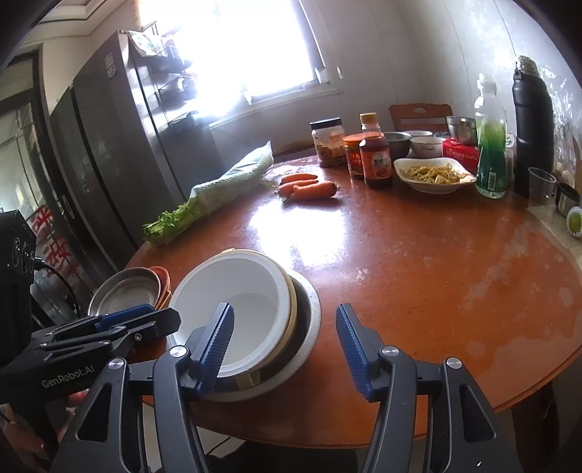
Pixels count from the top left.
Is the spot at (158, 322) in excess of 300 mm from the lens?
No

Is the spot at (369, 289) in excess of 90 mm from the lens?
Yes

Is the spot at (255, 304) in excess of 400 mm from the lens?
No

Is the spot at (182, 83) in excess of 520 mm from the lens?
Yes

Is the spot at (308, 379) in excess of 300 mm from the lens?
No

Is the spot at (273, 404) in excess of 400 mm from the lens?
No

